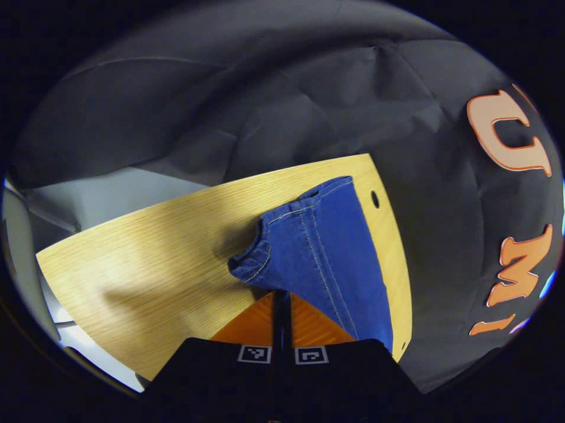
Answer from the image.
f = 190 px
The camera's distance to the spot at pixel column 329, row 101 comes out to 565 mm.
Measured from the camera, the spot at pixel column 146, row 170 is 787 mm away.
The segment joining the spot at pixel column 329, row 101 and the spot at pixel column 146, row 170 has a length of 935 mm.
